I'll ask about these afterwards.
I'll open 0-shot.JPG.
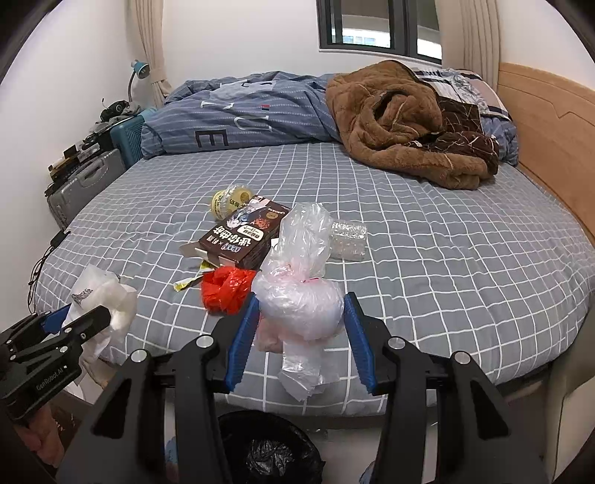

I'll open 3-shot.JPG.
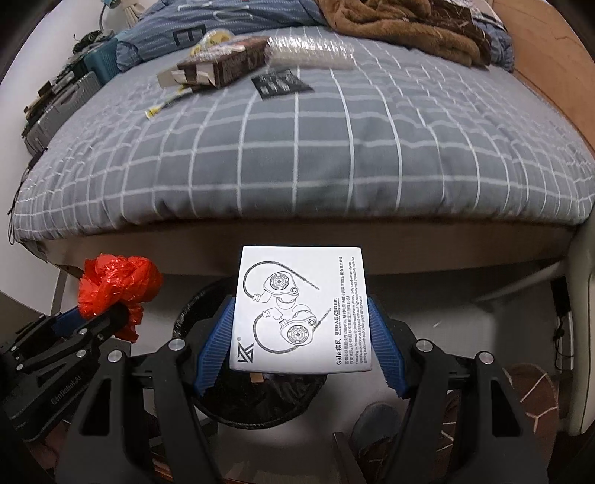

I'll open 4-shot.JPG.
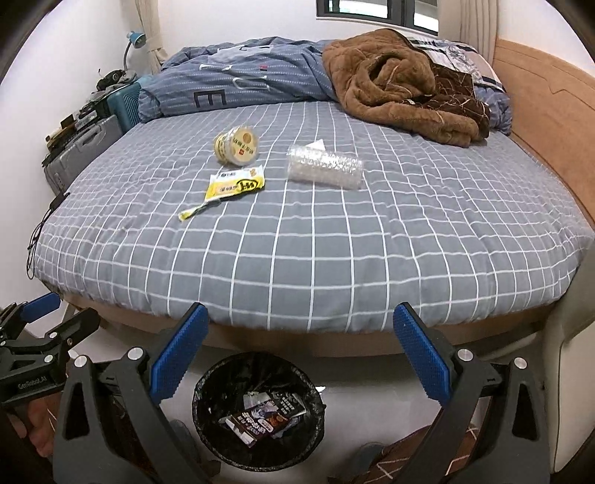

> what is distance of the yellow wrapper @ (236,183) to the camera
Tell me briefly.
Looks like 399 mm.
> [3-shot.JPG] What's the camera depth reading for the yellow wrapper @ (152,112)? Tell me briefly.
241 mm or so.
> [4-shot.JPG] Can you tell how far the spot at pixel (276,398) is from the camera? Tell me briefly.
Estimated at 541 mm.
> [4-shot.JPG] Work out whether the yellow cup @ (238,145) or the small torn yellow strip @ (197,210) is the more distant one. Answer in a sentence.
My answer is the yellow cup.
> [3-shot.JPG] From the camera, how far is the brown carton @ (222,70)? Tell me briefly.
Roughly 232 mm.
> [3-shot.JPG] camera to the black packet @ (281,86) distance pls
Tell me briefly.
Roughly 233 mm.
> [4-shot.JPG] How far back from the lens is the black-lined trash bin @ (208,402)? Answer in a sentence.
I'd estimate 398 mm.
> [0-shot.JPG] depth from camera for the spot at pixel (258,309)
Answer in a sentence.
I'd say 113 mm.
